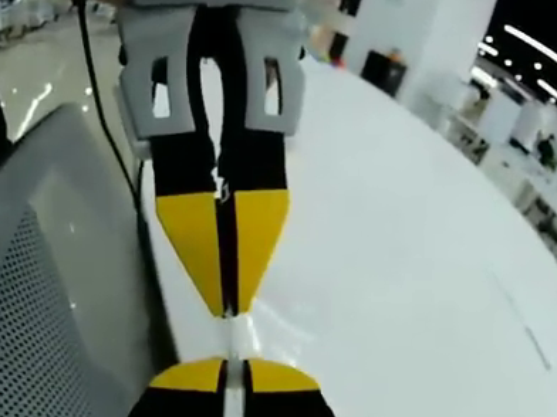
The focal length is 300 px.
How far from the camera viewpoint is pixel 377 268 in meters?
0.388

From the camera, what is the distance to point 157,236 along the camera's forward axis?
0.306 m

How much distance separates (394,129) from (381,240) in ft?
1.994

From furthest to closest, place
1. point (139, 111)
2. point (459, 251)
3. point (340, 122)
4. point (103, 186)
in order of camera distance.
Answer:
point (340, 122), point (459, 251), point (103, 186), point (139, 111)

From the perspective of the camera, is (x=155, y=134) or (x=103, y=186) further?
(x=103, y=186)

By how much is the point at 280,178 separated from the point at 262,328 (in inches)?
7.81

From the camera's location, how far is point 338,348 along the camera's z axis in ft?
0.919

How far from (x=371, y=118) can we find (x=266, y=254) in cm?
91.6

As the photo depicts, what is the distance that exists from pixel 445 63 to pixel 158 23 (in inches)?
97.39

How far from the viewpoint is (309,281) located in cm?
33.4

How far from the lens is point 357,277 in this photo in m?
0.365

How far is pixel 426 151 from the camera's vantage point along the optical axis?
2.911 ft

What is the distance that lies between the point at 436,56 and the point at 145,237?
2.335m

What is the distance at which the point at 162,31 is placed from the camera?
9.3 cm

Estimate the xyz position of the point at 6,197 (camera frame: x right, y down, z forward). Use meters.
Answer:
(-0.162, -0.007, 0.126)

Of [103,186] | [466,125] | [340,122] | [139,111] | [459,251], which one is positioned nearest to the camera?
[139,111]

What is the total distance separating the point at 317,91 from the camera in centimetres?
93.7

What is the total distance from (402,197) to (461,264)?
0.585ft

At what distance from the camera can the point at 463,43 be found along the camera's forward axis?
1.785 m

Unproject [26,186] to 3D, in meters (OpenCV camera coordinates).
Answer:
(-0.167, -0.015, 0.149)

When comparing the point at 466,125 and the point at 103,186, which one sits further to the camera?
the point at 466,125

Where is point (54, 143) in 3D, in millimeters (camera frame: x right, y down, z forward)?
(-175, -53, 186)

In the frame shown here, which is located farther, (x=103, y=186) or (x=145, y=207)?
(x=145, y=207)
